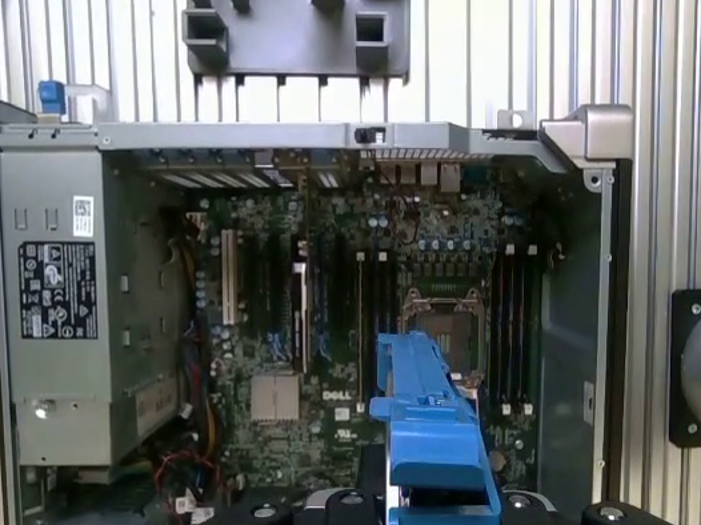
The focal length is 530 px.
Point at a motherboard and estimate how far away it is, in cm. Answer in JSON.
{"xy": [311, 269], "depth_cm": 43.1}
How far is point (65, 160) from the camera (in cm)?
33.5
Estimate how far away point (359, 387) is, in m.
0.496
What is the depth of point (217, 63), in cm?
48.4
